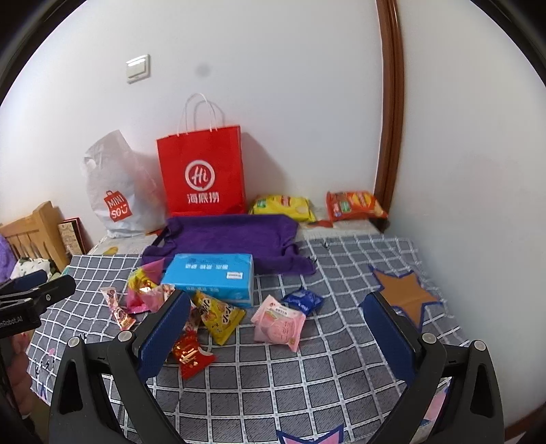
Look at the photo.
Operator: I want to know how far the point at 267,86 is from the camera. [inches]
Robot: 19.5 inches
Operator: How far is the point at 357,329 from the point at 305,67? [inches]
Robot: 25.8 inches
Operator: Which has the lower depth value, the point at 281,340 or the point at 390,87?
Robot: the point at 281,340
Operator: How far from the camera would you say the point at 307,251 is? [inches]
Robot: 18.7 inches
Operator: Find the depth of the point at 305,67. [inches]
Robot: 18.5 inches
